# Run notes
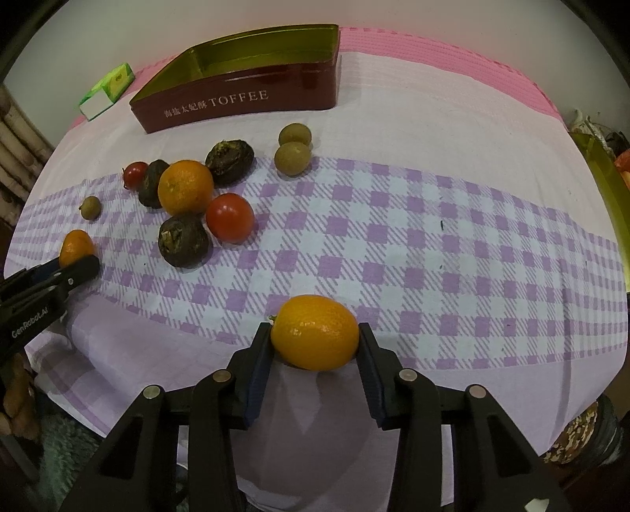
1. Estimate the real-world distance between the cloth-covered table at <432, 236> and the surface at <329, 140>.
11.0 centimeters or so.
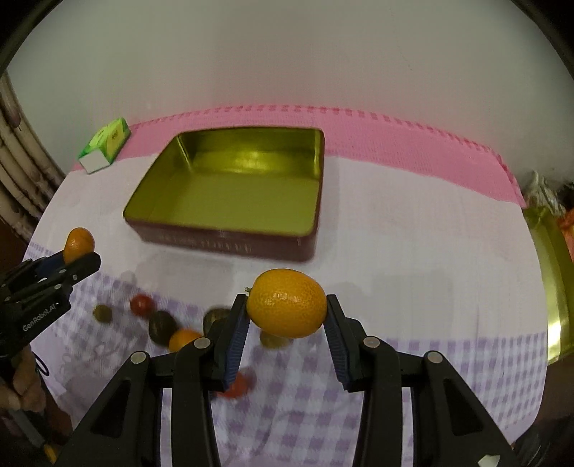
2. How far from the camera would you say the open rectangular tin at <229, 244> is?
About 21.9 centimeters from the camera.
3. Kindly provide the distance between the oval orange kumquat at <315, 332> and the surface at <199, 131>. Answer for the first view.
Straight line: 22.4 centimeters.
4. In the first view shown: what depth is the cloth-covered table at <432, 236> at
Depth: 14.5 centimeters.
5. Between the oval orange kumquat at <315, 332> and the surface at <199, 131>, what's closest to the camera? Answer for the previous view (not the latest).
The oval orange kumquat at <315, 332> is nearer.
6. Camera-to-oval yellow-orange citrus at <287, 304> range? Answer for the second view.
Around 10.2 centimeters.
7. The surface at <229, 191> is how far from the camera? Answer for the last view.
Its depth is about 28.6 centimeters.
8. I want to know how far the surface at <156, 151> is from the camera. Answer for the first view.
It's about 19.7 centimeters away.
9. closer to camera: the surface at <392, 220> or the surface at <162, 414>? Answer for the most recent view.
The surface at <162, 414>, it seems.
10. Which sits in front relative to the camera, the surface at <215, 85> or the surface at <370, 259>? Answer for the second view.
The surface at <370, 259> is the nearer one.
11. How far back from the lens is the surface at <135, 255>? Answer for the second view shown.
Maybe 24.6 centimeters.
